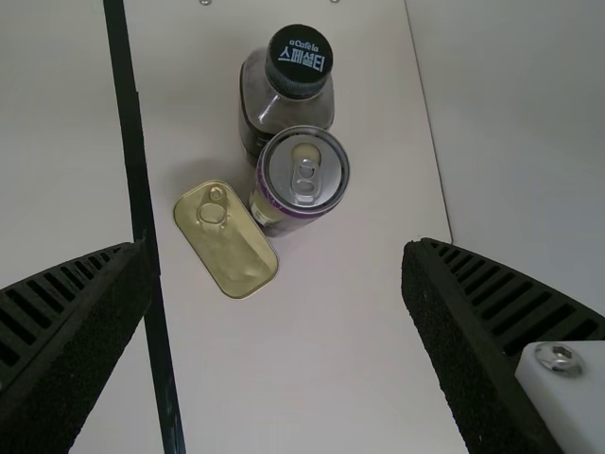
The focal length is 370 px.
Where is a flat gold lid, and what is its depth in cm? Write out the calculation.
Location: (228, 251)
Edges: (193, 189), (259, 288)
Size in the image = √((259 - 193)² + (288 - 189)²) = 119 px
Actual size ≈ 10.0 cm
Depth = focal length · actual size / size in the image = 370 · 10.0 / 119 = 31.1 cm
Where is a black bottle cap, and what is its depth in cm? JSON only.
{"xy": [300, 61], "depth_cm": 21.6}
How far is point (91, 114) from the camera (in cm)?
34.6
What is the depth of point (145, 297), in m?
0.112
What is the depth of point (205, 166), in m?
0.362
